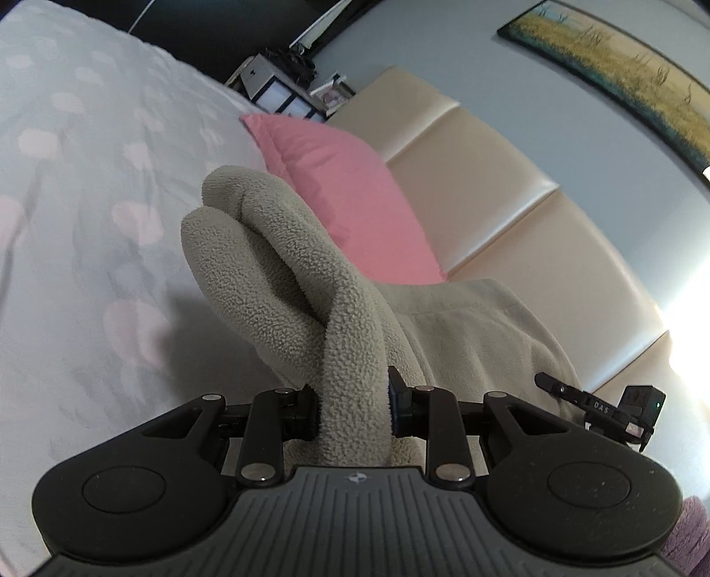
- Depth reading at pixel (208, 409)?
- 85 mm.
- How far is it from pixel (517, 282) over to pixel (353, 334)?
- 733 mm.
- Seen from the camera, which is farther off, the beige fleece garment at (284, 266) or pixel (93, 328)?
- Pixel (93, 328).
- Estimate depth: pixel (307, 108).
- 1250 mm.
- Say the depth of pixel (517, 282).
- 737 mm.
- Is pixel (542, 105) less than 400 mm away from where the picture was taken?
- No.
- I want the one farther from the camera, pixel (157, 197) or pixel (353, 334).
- Pixel (157, 197).
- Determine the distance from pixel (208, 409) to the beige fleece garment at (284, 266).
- 73 mm.
